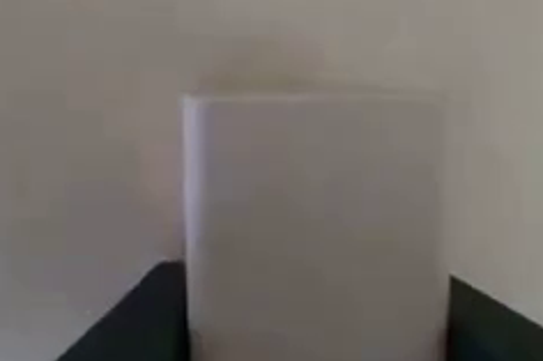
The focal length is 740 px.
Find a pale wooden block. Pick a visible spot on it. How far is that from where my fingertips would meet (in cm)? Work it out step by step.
Where the fingertips would meet: pixel (282, 315), depth ~ 10.9 cm
Pale wooden block: pixel (311, 214), depth ~ 8.3 cm
Forward = object depth - fingertip depth = 8.3 - 10.9 = -2.6 cm
Right of the fingertips ~ 0.1 cm
Down from the fingertips ~ -1.6 cm
Straight-line distance = sqrt(forward**2 + right**2 + down**2) = sqrt((-2.6)**2 + 0.1**2 + (-1.6)**2) = 3.1 cm
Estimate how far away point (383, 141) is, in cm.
8.2
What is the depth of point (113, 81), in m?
0.105
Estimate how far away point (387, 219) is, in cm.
8.3
